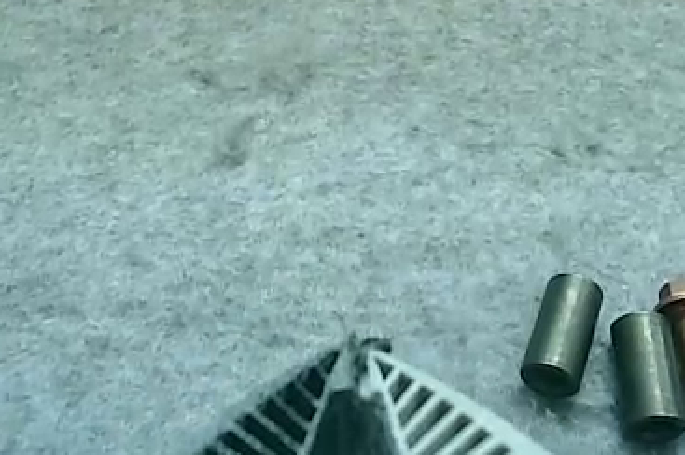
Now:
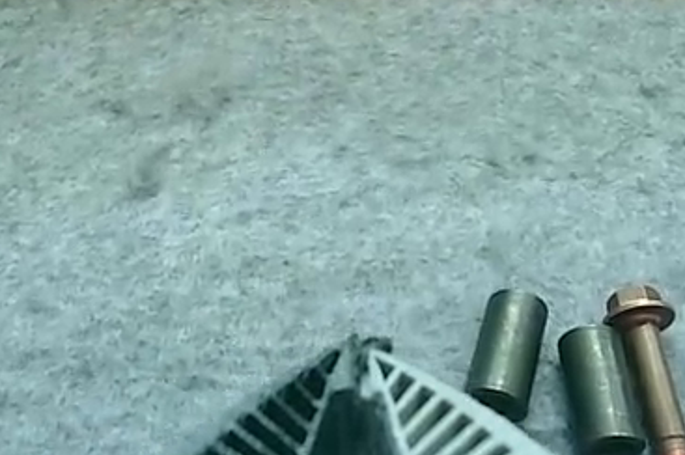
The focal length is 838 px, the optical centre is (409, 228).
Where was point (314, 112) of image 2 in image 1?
[390, 92]
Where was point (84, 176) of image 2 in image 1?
[176, 141]
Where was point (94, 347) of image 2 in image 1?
[185, 301]
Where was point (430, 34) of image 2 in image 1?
[501, 22]
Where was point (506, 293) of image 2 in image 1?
[565, 277]
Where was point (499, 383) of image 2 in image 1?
[555, 359]
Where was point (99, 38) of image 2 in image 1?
[190, 9]
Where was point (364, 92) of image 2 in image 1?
[438, 75]
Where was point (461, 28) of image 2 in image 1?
[532, 18]
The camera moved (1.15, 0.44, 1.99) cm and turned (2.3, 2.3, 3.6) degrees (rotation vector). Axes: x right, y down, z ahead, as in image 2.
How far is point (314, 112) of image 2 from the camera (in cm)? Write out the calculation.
Match in image 1: (390, 92)
Lens distortion: small
Corrected for the turn = (390, 92) rotated by (-2.3, -2.3, -3.6) degrees = (349, 129)
Disparity in x = 349 - 314 = 35 px
Pixels from centre = 349 - 409 = -60 px
Depth = (focal length * move right - pixels from centre * move ahead) / disparity = (838 * 1.15 - (-60) * 1.99) / 35 = (963.7 - (-119.4)) / 35 = 1083.1 / 35 = 30.9 cm
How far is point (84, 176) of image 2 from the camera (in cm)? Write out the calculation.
Match in image 1: (176, 141)
Lens distortion: small
Corrected for the turn = (176, 141) rotated by (-2.3, -2.3, -3.6) degrees = (136, 190)
Disparity in x = 136 - 84 = 52 px
Pixels from centre = 136 - 409 = -273 px
Depth = (focal length * move right - pixels from centre * move ahead) / disparity = (838 * 1.15 - (-273) * 1.99) / 52 = (963.7 - (-543.27)) / 52 = 1506.97 / 52 = 29.0 cm
